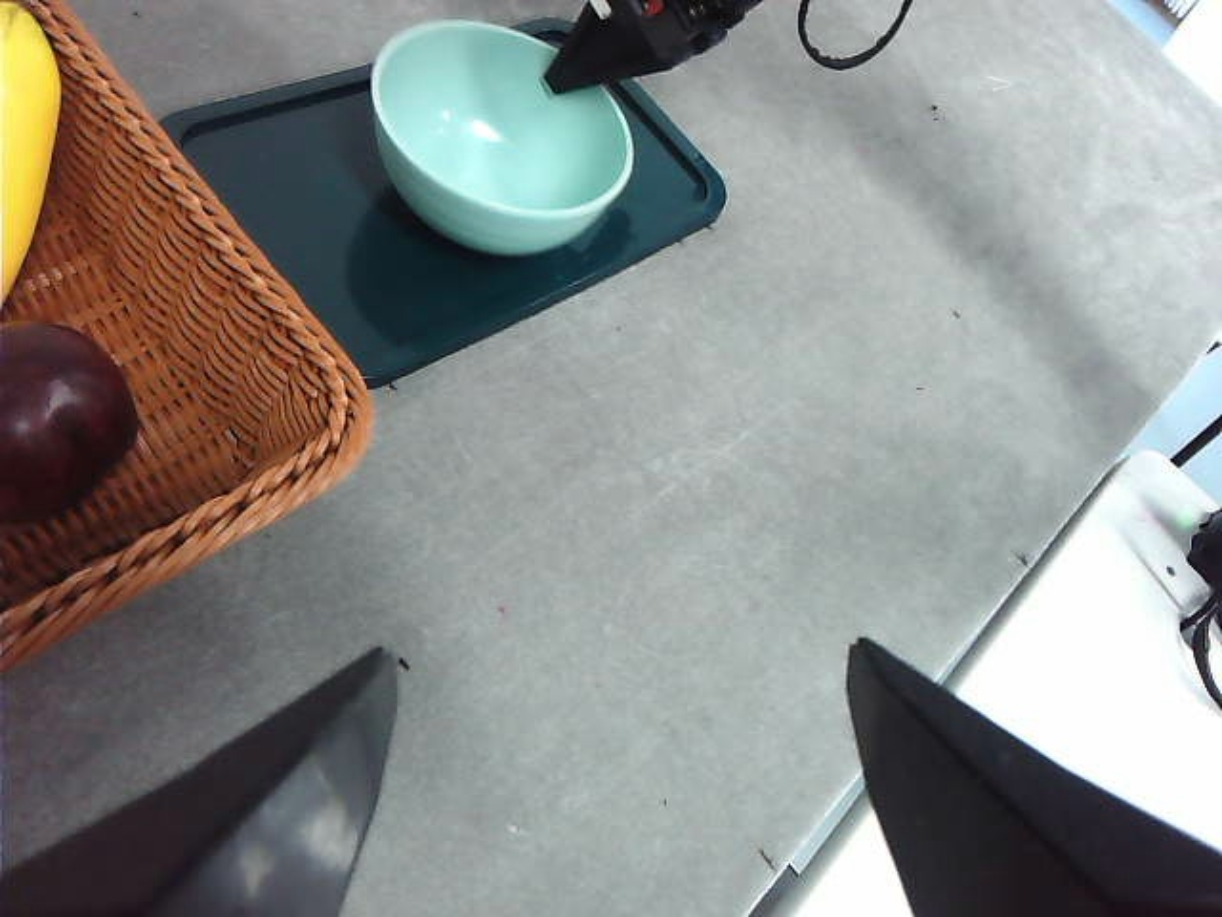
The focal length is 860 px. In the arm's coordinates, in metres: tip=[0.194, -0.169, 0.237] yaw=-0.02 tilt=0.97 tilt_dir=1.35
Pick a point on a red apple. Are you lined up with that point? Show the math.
Red apple: pixel (69, 421)
Going straight down, the gripper lands at: (450, 886)
Offset right in the picture ≈ -0.136 m
Offset up in the picture ≈ 0.113 m
Picture right, in the arm's axes = (cos(yaw), sin(yaw)) = (cos(-0.02), sin(-0.02)) = (1.000, -0.020)
Picture up, in the arm's axes = (-sin(yaw), cos(yaw)) = (0.020, 1.000)
Move = offset right × picture right + offset up × picture up = -0.136 × (1.000, -0.020) + 0.113 × (0.020, 1.000) = (-0.134, 0.116) m
Goal = tip + move = (0.194, -0.169) + (-0.134, 0.116) = (0.060, -0.053) m
Distance to move = √((-0.134)² + 0.116²) = 0.177 m
Lined up (within 0.02 m)? 0.177 ≥ 0.02, so no
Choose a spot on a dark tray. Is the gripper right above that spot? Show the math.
Dark tray: pixel (287, 153)
Going straight down, the gripper lands at: (450, 886)
Offset right in the picture ≈ -0.114 m
Offset up in the picture ≈ 0.310 m
Picture right, in the arm's axes = (cos(yaw), sin(yaw)) = (cos(-0.02), sin(-0.02)) = (1.000, -0.020)
Picture up, in the arm's axes = (-sin(yaw), cos(yaw)) = (0.020, 1.000)
Move = offset right × picture right + offset up × picture up = -0.114 × (1.000, -0.020) + 0.310 × (0.020, 1.000) = (-0.108, 0.312) m
Goal = tip + move = (0.194, -0.169) + (-0.108, 0.312) = (0.086, 0.143) m
Distance to move = √((-0.108)² + 0.312²) = 0.330 m
Lined up (within 0.02 m)? 0.330 ≥ 0.02, so no
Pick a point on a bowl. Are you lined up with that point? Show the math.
Bowl: pixel (506, 163)
Going straight down, the gripper lands at: (450, 886)
Offset right in the picture ≈ -0.011 m (measured in the arm's xy plane; from this camera angle, the point appears right of the landing spot)
Offset up in the picture ≈ 0.341 m
Picture right, in the arm's axes = (cos(yaw), sin(yaw)) = (cos(-0.02), sin(-0.02)) = (1.000, -0.020)
Picture up, in the arm's axes = (-sin(yaw), cos(yaw)) = (0.020, 1.000)
Move = offset right × picture right + offset up × picture up = -0.011 × (1.000, -0.020) + 0.341 × (0.020, 1.000) = (-0.004, 0.341) m
Goal = tip + move = (0.194, -0.169) + (-0.004, 0.341) = (0.190, 0.172) m
Distance to move = √((-0.004)² + 0.341²) = 0.341 m
Lined up (within 0.02 m)? 0.341 ≥ 0.02, so no
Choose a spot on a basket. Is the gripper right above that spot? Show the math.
Basket: pixel (256, 411)
Going straight down, the gripper lands at: (450, 886)
Offset right in the picture ≈ -0.093 m
Offset up in the picture ≈ 0.152 m
Picture right, in the arm's axes = (cos(yaw), sin(yaw)) = (cos(-0.02), sin(-0.02)) = (1.000, -0.020)
Picture up, in the arm's axes = (-sin(yaw), cos(yaw)) = (0.020, 1.000)
Move = offset right × picture right + offset up × picture up = -0.093 × (1.000, -0.020) + 0.152 × (0.020, 1.000) = (-0.090, 0.154) m
Goal = tip + move = (0.194, -0.169) + (-0.090, 0.154) = (0.104, -0.015) m
Distance to move = √((-0.090)² + 0.154²) = 0.178 m
Lined up (within 0.02 m)? 0.178 ≥ 0.02, so no
